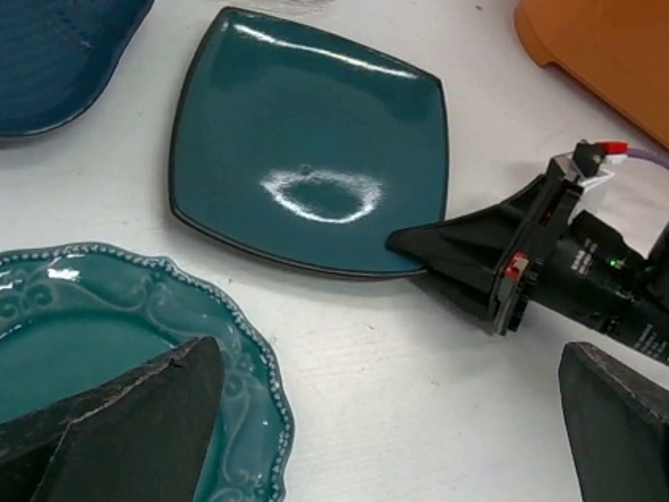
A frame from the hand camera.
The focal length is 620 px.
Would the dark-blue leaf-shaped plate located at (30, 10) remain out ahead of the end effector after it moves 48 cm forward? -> No.
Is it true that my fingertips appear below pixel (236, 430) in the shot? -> No.
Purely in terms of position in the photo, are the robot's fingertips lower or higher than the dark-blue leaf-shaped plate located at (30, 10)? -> Lower.
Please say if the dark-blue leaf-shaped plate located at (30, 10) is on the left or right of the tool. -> Left.
